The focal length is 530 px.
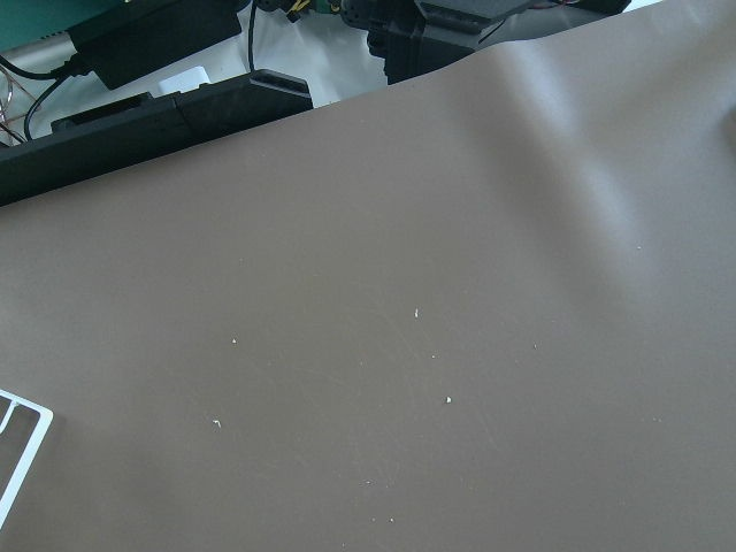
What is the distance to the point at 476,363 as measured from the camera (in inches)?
16.46

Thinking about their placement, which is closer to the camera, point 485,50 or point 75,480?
point 75,480

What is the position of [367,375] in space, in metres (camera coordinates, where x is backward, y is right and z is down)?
(-0.417, -0.001, 0.075)

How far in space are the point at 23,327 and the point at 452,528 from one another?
371mm

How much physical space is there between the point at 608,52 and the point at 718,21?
10.9cm

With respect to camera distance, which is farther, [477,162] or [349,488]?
[477,162]

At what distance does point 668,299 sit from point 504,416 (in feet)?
0.541

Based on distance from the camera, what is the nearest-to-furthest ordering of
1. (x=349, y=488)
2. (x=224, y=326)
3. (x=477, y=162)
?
(x=349, y=488)
(x=224, y=326)
(x=477, y=162)

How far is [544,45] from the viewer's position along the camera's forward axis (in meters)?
0.488

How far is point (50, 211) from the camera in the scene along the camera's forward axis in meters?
0.456

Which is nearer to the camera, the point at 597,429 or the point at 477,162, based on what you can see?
the point at 597,429

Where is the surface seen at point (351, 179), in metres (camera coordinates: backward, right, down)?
(-0.459, -0.015, -0.085)

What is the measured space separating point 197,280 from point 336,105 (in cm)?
19.5

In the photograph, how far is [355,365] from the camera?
419 mm

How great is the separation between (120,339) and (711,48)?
1.889ft

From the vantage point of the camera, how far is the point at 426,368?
418 millimetres

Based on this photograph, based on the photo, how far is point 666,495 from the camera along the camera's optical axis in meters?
0.392

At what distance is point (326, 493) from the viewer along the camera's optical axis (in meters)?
0.396

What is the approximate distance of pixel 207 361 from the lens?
0.422m

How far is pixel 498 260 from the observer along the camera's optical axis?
17.29 inches

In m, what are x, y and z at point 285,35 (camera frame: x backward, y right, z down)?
(-0.611, -0.095, -0.279)

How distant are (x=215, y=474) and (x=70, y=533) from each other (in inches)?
4.44

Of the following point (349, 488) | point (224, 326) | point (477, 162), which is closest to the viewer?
point (349, 488)
